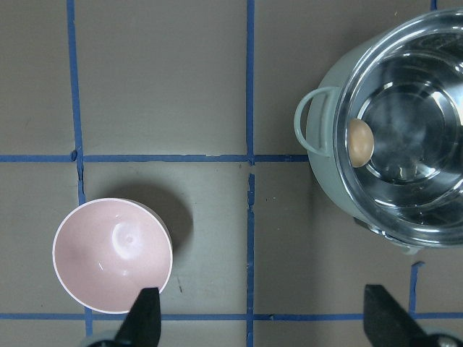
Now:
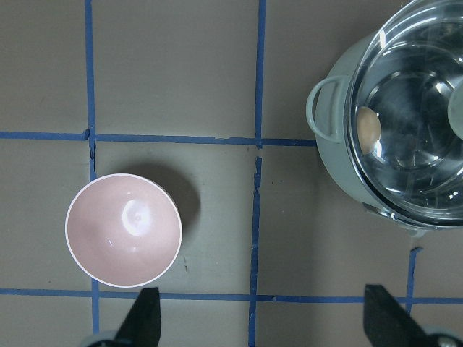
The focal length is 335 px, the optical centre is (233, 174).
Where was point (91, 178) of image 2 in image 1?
[80, 201]
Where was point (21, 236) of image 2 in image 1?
[11, 261]
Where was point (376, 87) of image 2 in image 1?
[369, 98]
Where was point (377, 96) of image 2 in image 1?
[370, 107]
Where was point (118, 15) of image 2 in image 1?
[101, 33]
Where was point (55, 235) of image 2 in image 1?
[45, 259]
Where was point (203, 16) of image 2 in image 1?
[189, 31]
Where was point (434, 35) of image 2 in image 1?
[431, 45]
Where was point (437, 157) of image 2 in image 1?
[434, 170]
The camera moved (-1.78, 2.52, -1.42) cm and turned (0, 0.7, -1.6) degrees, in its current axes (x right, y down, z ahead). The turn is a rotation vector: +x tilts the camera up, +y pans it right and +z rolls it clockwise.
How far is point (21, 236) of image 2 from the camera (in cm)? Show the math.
In image 1: (11, 261)
Lens distortion: small
With the camera's turn undone = (11, 261) rotated by (0, -0.7, 1.6) degrees = (3, 255)
Shift in y = 255 - 236 = 19 px
Pixels from centre = 255 - 174 = 81 px
Depth = (focal length × move down - pixels from centre × move ahead) / shift = (335 × 2.52 - 81 × (-1.42)) / 19 = (844.2 - (-115.02)) / 19 = 959.22 / 19 = 50.5 cm
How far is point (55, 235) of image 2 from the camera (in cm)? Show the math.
In image 1: (45, 259)
Lens distortion: small
With the camera's turn undone = (45, 259) rotated by (0, -0.7, 1.6) degrees = (37, 254)
Shift in y = 254 - 235 = 19 px
Pixels from centre = 254 - 174 = 80 px
Depth = (focal length × move down - pixels from centre × move ahead) / shift = (335 × 2.52 - 80 × (-1.42)) / 19 = (844.2 - (-113.6)) / 19 = 957.8 / 19 = 50.4 cm
